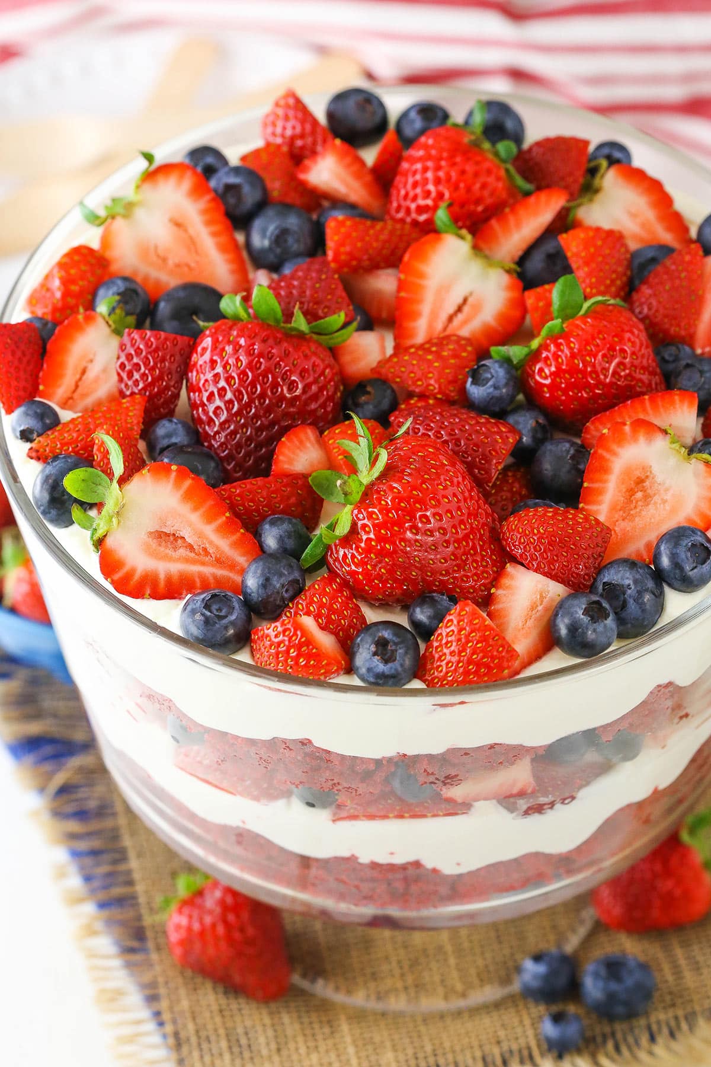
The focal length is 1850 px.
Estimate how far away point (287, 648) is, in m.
0.399
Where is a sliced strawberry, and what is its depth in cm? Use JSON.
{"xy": [174, 538], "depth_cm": 41.8}
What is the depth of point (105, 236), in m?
0.492
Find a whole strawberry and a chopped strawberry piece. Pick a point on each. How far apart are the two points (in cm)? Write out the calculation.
Whole strawberry: at (262, 382), depth ≈ 43.7 cm
Chopped strawberry piece: at (653, 412), depth ≈ 44.0 cm
Gap across the image ≈ 9.3 cm
Depth gap = 44.0 − 43.7 = 0.3 cm
Total distance = √(gap across the image² + depth gap²) = √(9.3² + 0.3²) = 9.3 cm
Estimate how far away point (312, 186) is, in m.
0.512
